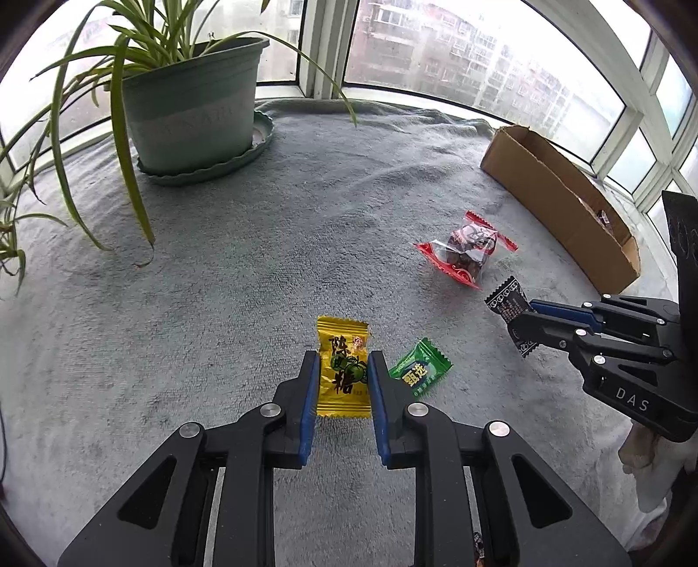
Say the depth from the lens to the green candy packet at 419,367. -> about 14.1 centimeters
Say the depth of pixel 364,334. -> about 12.8 centimeters
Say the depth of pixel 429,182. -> about 24.3 centimeters
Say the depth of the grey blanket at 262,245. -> about 17.3 centimeters
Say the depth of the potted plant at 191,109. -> about 14.0 centimeters
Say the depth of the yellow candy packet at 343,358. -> about 12.0 centimeters
